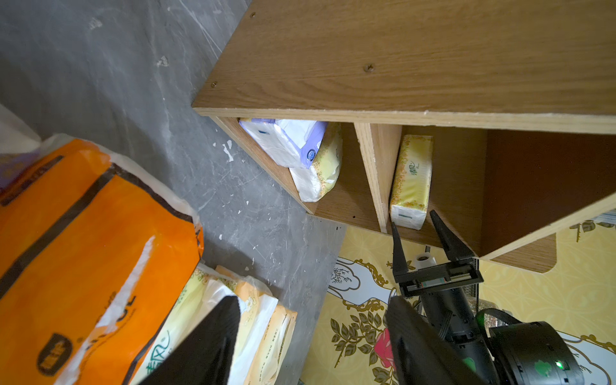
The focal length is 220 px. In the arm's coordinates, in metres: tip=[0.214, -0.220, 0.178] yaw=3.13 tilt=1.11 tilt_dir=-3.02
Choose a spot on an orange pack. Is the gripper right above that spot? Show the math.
Orange pack: pixel (101, 238)
Going straight down, the gripper lands at: (172, 247)
Error right in the picture ≈ -0.030 m
Error up in the picture ≈ 0.024 m
Picture right, in the arm's axes = (cos(yaw), sin(yaw)) = (cos(3.13), sin(3.13)) = (-1.000, 0.012)
Picture up, in the arm's axes = (-sin(yaw), cos(yaw)) = (-0.012, -1.000)
Move = error right × picture right + error up × picture up = -0.030 × (-1.000, 0.012) + 0.024 × (-0.012, -1.000) = (0.030, -0.024) m
Target = tip + move = (0.214, -0.220) + (0.030, -0.024) = (0.244, -0.244) m
Length of the move = √(0.030² + (-0.024)²) = 0.038 m
Lined up (within 0.02 m)? 0.038 ≥ 0.02, so no
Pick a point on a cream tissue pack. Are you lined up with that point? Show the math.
Cream tissue pack: pixel (414, 167)
Going straight down, the gripper lands at: (172, 247)
Error right in the picture ≈ 0.301 m
Error up in the picture ≈ -0.012 m (measured in the arm's xy plane; from this camera angle, the point appears above the landing spot)
Picture right, in the arm's axes = (cos(yaw), sin(yaw)) = (cos(3.13), sin(3.13)) = (-1.000, 0.012)
Picture up, in the arm's axes = (-sin(yaw), cos(yaw)) = (-0.012, -1.000)
Move = error right × picture right + error up × picture up = 0.301 × (-1.000, 0.012) + (-0.012) × (-0.012, -1.000) = (-0.301, 0.016) m
Target = tip + move = (0.214, -0.220) + (-0.301, 0.016) = (-0.087, -0.204) m
Length of the move = √((-0.301)² + 0.016²) = 0.301 m
Lined up (within 0.02 m)? 0.301 ≥ 0.02, so no
